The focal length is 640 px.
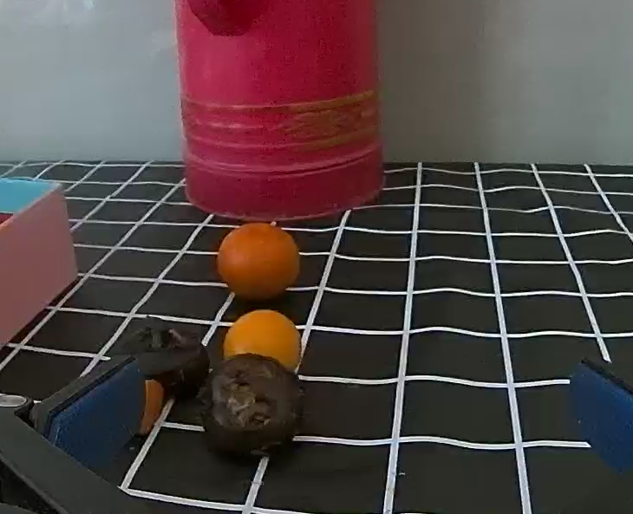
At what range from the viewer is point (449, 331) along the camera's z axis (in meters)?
0.302

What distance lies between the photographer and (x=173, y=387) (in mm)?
256

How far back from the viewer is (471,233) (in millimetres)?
399

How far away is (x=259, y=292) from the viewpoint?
1.070 ft

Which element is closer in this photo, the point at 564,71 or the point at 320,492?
the point at 320,492

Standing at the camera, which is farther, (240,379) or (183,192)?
(183,192)

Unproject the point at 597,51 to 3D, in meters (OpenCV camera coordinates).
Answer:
(0.235, -0.170, 0.487)

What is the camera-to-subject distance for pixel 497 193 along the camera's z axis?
1.504ft

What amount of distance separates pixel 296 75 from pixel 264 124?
0.038 metres

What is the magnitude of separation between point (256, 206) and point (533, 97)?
256 millimetres

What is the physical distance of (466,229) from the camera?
16.00 inches

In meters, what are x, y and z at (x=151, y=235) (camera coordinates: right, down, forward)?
(-0.109, -0.013, 0.418)

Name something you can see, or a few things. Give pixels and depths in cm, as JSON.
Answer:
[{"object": "black checked cloth", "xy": [621, 302], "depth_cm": 31.2}]

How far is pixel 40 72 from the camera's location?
57.8 cm

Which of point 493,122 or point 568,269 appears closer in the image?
point 568,269

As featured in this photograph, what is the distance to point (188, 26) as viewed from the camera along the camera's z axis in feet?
1.338

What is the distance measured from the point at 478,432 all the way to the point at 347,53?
0.267 meters

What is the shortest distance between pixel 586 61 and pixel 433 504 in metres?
0.422
